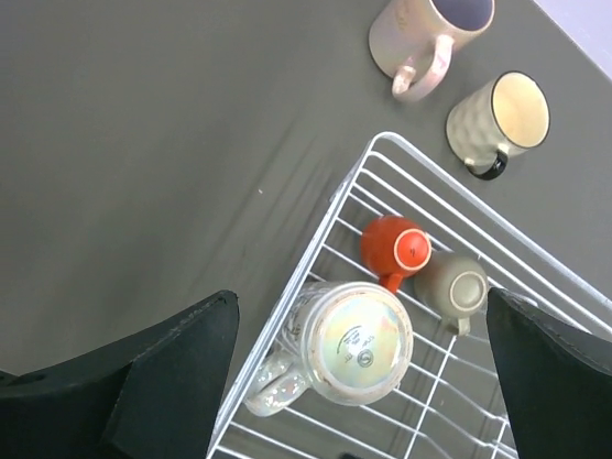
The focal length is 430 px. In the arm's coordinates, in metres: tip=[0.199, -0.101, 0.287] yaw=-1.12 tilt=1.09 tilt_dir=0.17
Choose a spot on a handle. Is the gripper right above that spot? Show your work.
Handle: at (280, 382)
Spot straight below the gripper: (220, 305)
Offset right in the picture ≈ 0.023 m
Offset up in the picture ≈ -0.052 m
Picture right, in the arm's axes = (cos(yaw), sin(yaw)) = (cos(-1.12), sin(-1.12)) = (0.436, -0.900)
Picture up, in the arm's axes = (-sin(yaw), cos(yaw)) = (0.900, 0.436)
Move = offset right · picture right + offset up · picture up = 0.023 · (0.436, -0.900) + (-0.052) · (0.900, 0.436) = (-0.037, -0.043) m
New position = tip + move = (0.199, -0.101) + (-0.037, -0.043) = (0.162, -0.144) m
Distance to move = √((-0.037)² + (-0.043)²) = 0.057 m
Lined up (within 0.02 m)? 0.057 ≥ 0.02, so no
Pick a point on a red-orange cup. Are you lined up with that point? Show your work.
Red-orange cup: at (394, 244)
Spot straight below the gripper: (220, 305)
Offset right in the picture ≈ 0.135 m
Offset up in the picture ≈ 0.055 m
Picture right, in the arm's axes = (cos(yaw), sin(yaw)) = (cos(-1.12), sin(-1.12)) = (0.436, -0.900)
Picture up, in the arm's axes = (-sin(yaw), cos(yaw)) = (0.900, 0.436)
Move = offset right · picture right + offset up · picture up = 0.135 · (0.436, -0.900) + 0.055 · (0.900, 0.436) = (0.108, -0.098) m
New position = tip + move = (0.199, -0.101) + (0.108, -0.098) = (0.307, -0.199) m
Distance to move = √(0.108² + (-0.098)²) = 0.146 m
Lined up (within 0.02 m)? 0.146 ≥ 0.02, so no
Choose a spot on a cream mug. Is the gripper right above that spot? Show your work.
Cream mug: at (346, 335)
Spot straight below the gripper: (220, 305)
Offset right in the picture ≈ 0.060 m
Offset up in the picture ≈ -0.020 m
Picture right, in the arm's axes = (cos(yaw), sin(yaw)) = (cos(-1.12), sin(-1.12)) = (0.436, -0.900)
Picture up, in the arm's axes = (-sin(yaw), cos(yaw)) = (0.900, 0.436)
Move = offset right · picture right + offset up · picture up = 0.060 · (0.436, -0.900) + (-0.020) · (0.900, 0.436) = (0.008, -0.063) m
New position = tip + move = (0.199, -0.101) + (0.008, -0.063) = (0.207, -0.164) m
Distance to move = √(0.008² + (-0.063)²) = 0.064 m
Lined up (within 0.02 m)? 0.064 ≥ 0.02, so no
